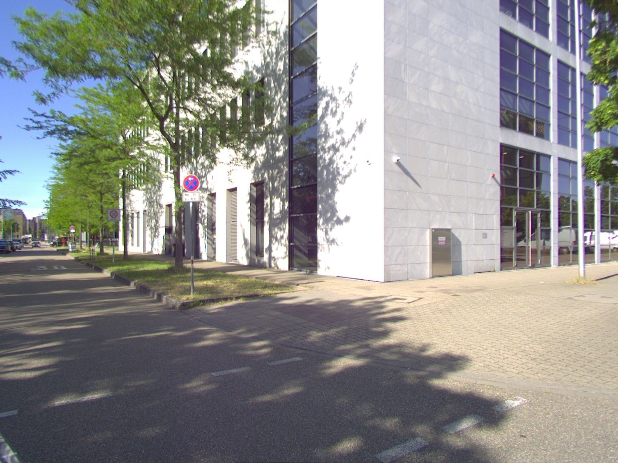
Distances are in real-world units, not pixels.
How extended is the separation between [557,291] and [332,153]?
8.15 meters

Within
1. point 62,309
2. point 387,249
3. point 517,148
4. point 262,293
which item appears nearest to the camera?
point 62,309

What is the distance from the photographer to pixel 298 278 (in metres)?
14.0

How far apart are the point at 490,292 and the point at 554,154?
1350 centimetres

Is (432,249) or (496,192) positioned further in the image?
(496,192)

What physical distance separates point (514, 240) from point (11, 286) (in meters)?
19.7

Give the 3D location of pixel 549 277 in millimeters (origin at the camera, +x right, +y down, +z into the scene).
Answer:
(8317, 1561, 13958)

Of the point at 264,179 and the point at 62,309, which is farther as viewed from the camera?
the point at 264,179

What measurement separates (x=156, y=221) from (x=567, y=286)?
32.1 meters

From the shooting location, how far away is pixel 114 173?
69.7ft

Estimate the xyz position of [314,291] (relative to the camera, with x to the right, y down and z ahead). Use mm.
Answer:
(145, 1604, 10549)

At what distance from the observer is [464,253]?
14867 millimetres

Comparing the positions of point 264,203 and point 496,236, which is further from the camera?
point 264,203

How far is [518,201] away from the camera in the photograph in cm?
3702

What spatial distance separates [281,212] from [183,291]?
766 centimetres

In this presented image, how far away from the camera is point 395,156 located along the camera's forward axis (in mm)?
12695

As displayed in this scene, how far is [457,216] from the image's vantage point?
14.7 metres

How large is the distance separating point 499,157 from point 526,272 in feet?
15.3

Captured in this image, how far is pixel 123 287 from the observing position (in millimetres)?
12971

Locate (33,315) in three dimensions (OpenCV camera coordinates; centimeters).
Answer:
(-568, 169, 759)

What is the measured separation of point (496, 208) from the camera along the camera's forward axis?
16252mm

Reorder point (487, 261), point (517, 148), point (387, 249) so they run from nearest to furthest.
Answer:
point (387, 249) < point (487, 261) < point (517, 148)

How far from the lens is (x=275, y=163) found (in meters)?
17.7
